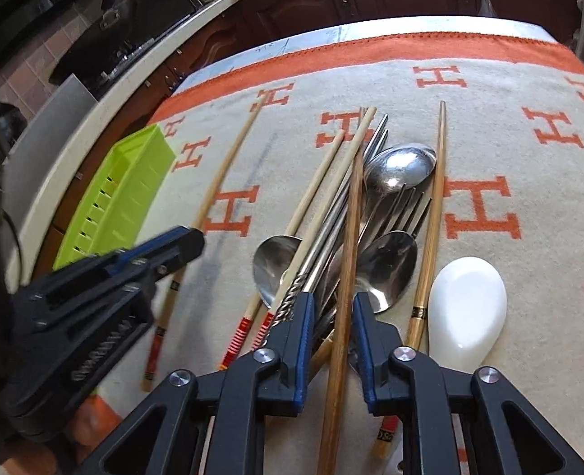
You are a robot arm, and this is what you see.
Q: Between the green tray at x=125, y=191 and the white ceramic spoon at x=466, y=304, which is nearer the lens?
A) the white ceramic spoon
B) the green tray
A: A
Q: camera to the dark brown chopstick at x=349, y=223 longer than camera to pixel x=516, y=37?
A) Yes
B) No
A: B
Q: What is the distance between the fork at x=409, y=205 and the green tray at x=125, y=191, measured point to point?
A) 14.1 centimetres
B) 25.1 centimetres
C) 7.9 centimetres
A: B
Q: how far away is the fork at x=409, y=205 from the camera in this shot
A) 14.4 centimetres
B) 24.3 centimetres
A: A
Q: Please report the distance between the lens and pixel x=210, y=297.
A) 18.0 centimetres
B) 10.9 centimetres
C) 6.6 centimetres
A: A
Q: Along the viewing direction, how far away is pixel x=275, y=331?
A) 5.5 centimetres
B) 16.8 centimetres
C) 9.6 centimetres
A: C
